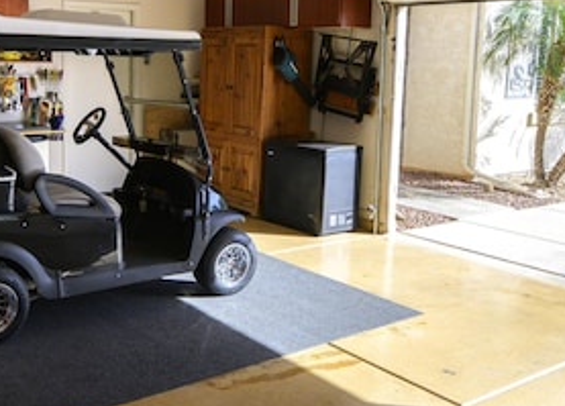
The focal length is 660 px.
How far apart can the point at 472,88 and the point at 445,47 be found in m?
0.71

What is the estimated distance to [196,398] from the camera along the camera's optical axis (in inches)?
135

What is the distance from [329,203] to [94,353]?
3.25m

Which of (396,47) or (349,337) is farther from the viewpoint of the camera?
(396,47)

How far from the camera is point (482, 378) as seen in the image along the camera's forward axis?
3.92 m

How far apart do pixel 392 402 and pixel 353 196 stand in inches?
135

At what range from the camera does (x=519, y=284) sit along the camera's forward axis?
5.59m

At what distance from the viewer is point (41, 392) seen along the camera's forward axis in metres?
3.33

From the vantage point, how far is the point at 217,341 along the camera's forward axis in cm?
410

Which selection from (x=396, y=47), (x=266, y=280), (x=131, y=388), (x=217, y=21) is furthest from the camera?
(x=217, y=21)

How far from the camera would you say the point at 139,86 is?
8.01m

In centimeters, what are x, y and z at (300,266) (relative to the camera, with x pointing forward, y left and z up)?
(567, -12, -50)

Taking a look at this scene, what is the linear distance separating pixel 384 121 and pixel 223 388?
149 inches

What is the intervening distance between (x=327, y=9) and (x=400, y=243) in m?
2.39

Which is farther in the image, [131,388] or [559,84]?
[559,84]

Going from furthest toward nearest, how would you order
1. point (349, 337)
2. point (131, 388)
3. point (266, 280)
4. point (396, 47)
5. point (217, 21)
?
point (217, 21)
point (396, 47)
point (266, 280)
point (349, 337)
point (131, 388)

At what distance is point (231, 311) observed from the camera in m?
4.60

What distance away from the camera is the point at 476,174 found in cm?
979

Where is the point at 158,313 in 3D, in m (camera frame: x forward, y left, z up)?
(4.48, 0.84, -0.72)

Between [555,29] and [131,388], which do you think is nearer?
[131,388]

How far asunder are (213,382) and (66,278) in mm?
1127

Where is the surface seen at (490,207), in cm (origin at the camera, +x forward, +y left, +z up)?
(839, -241, 0)

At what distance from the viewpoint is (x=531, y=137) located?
1037 cm
